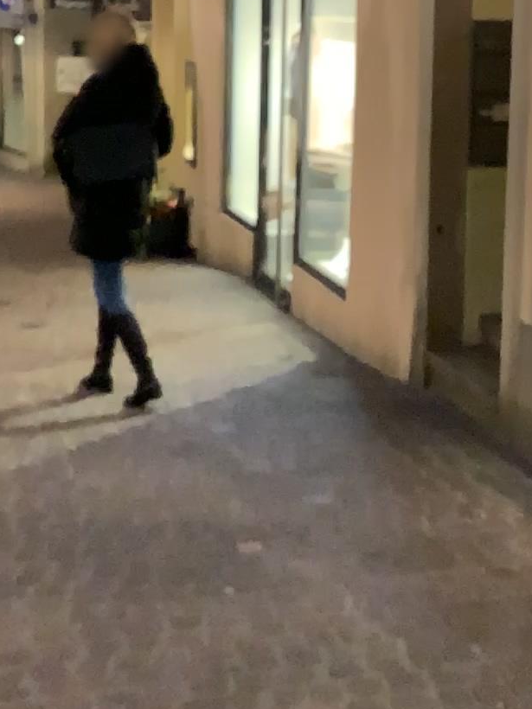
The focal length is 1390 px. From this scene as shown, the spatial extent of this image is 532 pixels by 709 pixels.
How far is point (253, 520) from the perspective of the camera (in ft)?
14.8

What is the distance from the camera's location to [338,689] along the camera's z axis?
3.27m

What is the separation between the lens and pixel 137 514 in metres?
4.60

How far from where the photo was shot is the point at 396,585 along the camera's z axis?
3.92 meters

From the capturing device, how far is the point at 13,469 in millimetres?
5121
